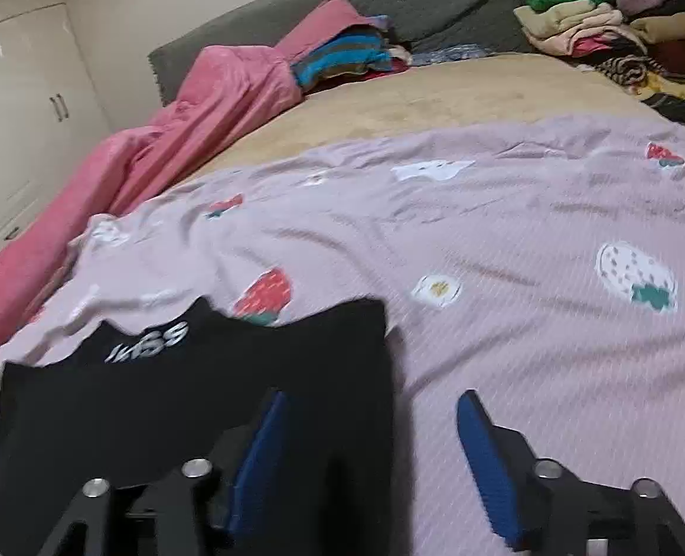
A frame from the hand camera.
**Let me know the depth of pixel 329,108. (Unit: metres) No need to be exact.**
roughly 0.99 m

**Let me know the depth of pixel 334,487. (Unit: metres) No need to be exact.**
roughly 0.14 m

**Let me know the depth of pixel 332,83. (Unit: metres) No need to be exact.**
roughly 1.38 m

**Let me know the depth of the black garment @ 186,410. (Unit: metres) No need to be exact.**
roughly 0.20 m

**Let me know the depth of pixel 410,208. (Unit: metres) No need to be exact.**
roughly 0.33 m

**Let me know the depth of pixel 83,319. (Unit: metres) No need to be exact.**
roughly 0.35 m

